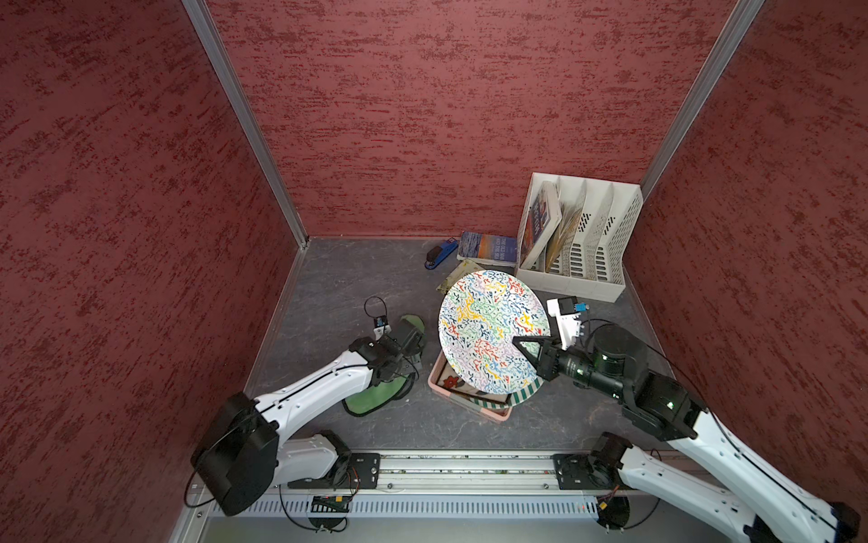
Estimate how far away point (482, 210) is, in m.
1.171
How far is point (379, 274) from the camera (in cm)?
111.4
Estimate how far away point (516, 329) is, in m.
0.650
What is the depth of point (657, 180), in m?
1.037
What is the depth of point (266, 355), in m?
0.966
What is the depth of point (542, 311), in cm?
61.2
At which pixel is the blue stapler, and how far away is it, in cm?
(439, 254), 113.6 cm
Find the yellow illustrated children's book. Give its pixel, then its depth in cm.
(568, 224), 96.3 cm
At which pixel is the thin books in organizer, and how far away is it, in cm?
(545, 212), 97.6 cm
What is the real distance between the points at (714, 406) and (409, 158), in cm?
105.4
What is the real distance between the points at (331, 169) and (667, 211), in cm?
104.7
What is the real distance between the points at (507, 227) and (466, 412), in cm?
67.8
